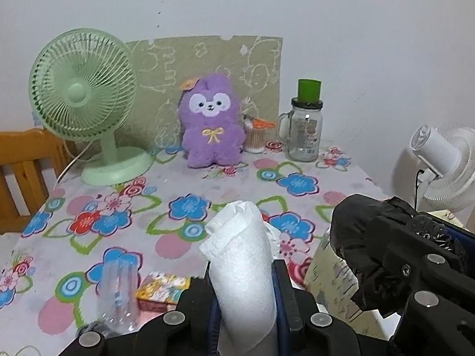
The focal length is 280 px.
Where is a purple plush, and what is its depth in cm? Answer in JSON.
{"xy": [209, 106], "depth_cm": 58.6}
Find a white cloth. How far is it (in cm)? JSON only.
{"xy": [242, 246], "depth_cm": 8.9}
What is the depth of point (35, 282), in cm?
30.3
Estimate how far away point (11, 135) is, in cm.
56.2
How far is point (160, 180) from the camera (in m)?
0.56
